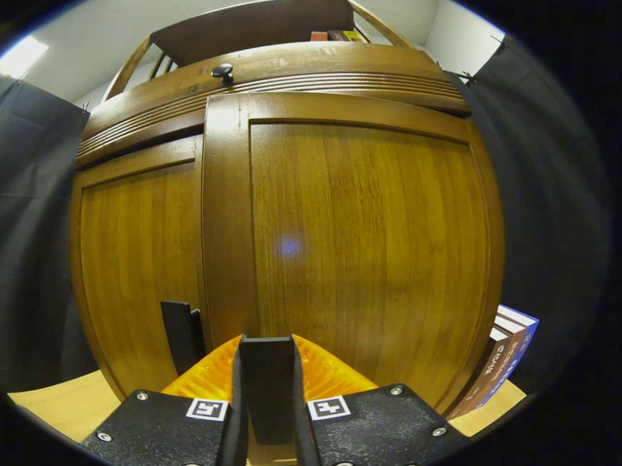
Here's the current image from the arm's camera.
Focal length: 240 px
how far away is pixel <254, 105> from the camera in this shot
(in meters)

Approx. 0.157 meters

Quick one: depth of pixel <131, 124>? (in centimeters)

Approx. 21.3 centimeters

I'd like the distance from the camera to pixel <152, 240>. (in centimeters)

Approx. 20.8 centimeters

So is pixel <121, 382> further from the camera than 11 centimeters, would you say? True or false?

True

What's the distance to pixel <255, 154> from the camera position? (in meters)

Approx. 0.159 meters

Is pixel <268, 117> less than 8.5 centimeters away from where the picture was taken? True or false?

False

